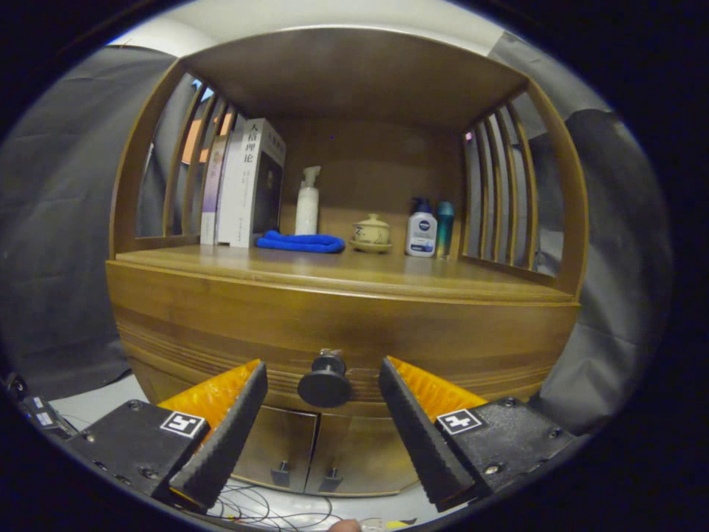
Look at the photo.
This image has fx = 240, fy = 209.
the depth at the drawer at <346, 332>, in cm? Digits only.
17.4
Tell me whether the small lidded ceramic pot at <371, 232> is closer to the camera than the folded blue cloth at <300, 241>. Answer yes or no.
No.
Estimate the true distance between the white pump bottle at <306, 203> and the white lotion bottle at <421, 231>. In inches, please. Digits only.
9.8
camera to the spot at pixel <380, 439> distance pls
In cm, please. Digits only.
19.1
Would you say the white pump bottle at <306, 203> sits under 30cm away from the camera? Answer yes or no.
No.
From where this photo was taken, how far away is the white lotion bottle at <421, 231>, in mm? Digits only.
489
